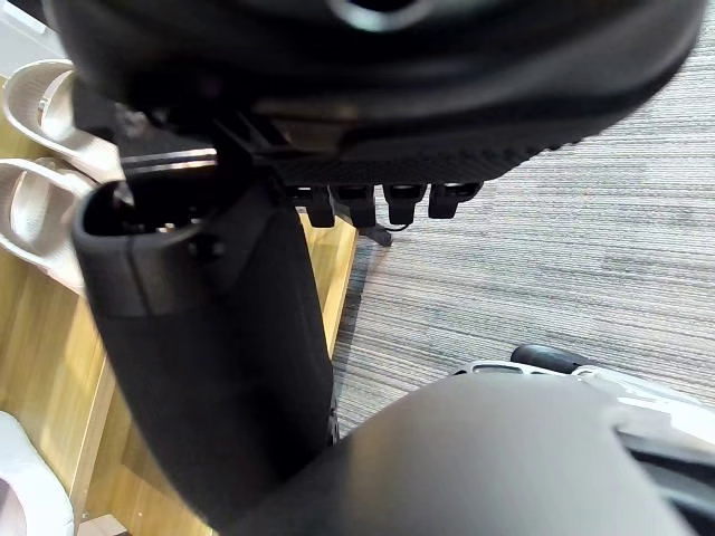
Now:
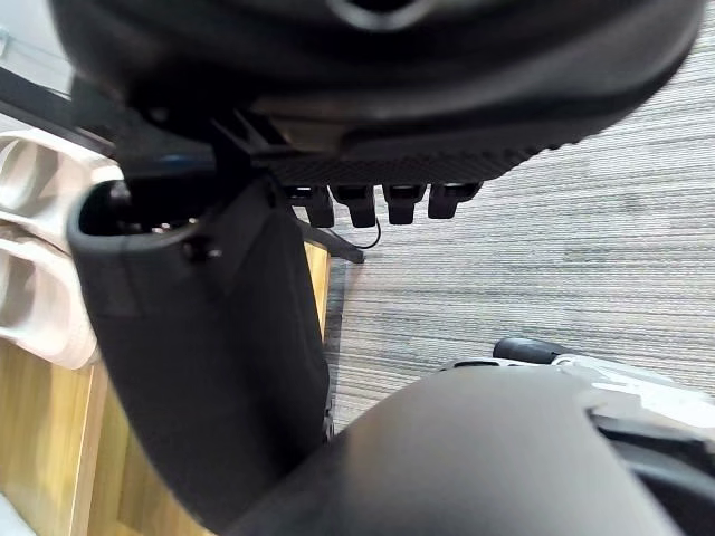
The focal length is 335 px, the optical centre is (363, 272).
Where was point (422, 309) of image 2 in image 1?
[444, 300]
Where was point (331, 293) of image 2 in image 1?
[353, 272]
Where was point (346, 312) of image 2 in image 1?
[366, 293]
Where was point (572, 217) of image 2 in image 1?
[618, 224]
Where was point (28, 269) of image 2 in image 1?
[67, 201]
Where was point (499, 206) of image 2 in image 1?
[542, 203]
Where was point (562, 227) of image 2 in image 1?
[606, 233]
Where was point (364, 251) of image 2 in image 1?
[393, 234]
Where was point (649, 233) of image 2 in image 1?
[698, 251]
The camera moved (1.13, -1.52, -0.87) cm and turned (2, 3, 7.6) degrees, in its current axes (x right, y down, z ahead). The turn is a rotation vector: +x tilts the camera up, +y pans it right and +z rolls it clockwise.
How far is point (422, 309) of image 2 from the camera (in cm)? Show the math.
Same point in image 1: (444, 300)
Lens distortion: small
Corrected for the turn = (444, 300) rotated by (-2, -3, -7.6) degrees = (430, 302)
Shift in x = 430 - 422 = 8 px, too small to triangulate
Depth ≈ 62.7 cm
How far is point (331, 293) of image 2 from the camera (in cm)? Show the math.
Same point in image 1: (353, 272)
Lens distortion: small
Corrected for the turn = (353, 272) rotated by (-2, -3, -7.6) degrees = (336, 286)
Shift in y = 286 - 293 = -7 px, too small to triangulate
Depth ≈ 72.3 cm
